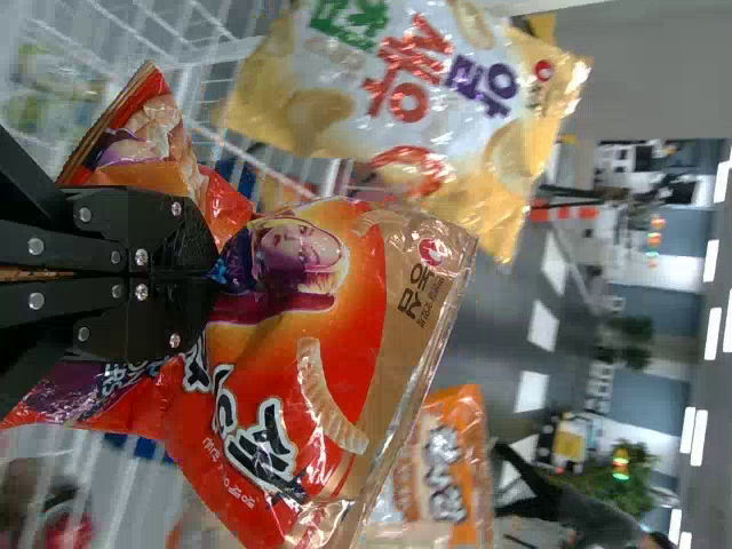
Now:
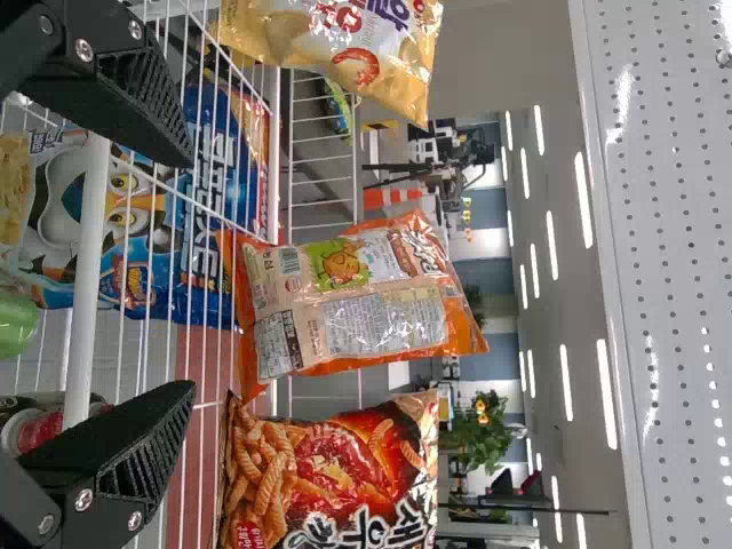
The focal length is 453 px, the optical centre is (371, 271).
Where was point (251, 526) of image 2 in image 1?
out of view
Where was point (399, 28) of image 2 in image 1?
[493, 113]
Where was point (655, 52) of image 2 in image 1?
out of view
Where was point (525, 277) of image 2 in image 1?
[717, 324]
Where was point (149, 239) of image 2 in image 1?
hidden
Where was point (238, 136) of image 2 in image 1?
hidden
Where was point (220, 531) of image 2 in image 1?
out of view
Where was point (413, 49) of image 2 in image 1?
[512, 145]
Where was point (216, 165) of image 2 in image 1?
hidden
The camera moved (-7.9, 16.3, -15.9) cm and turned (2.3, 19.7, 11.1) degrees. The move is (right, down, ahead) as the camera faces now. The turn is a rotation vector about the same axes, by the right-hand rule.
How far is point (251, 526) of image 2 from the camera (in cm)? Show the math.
Same point in image 1: out of view, so can't triangulate
Depth by eye ≈ 35.7 cm
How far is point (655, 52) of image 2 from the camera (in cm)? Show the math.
Same point in image 1: out of view, so can't triangulate
Depth by eye ≈ 43.4 cm
